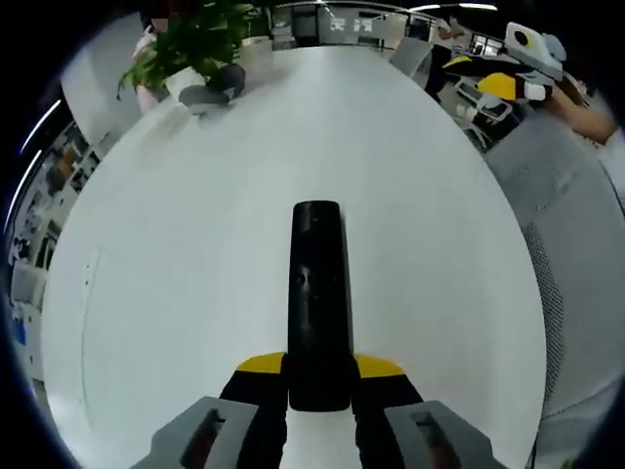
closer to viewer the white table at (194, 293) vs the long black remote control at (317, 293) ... the long black remote control
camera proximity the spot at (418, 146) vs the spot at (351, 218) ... the spot at (351, 218)
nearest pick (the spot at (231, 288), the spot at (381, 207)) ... the spot at (231, 288)
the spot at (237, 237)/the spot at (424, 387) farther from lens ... the spot at (237, 237)
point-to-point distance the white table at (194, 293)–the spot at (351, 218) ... 5.8 in
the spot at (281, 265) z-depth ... 6.1 in
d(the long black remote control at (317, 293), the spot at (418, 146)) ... 9.0 in
